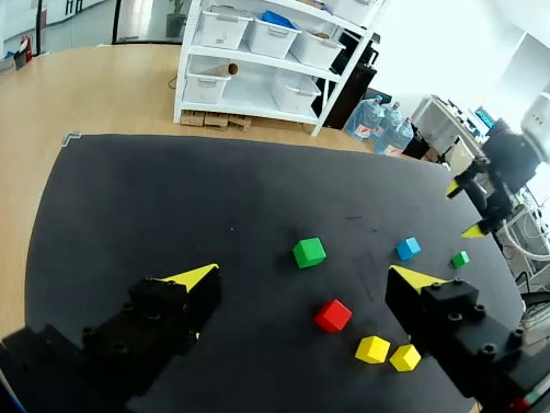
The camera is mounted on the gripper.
Operator: Compute the norm of the vector from the green cube near <308, 251> to the yellow cube near <374, 348>. Give it in meters. Digits only.
Robot: 0.16
Operator: Before the grasp: does the green cube near <308, 251> fit within a 0.017 metres grip aperture?
Robot: no
Operator: In this image, which is closer: the red cube near <332, 317> or the green cube near <308, 251>?
Robot: red cube
Operator: What's the range from the camera to the yellow cube near <374, 348>, in meters? Digits only.
Robot: 0.23
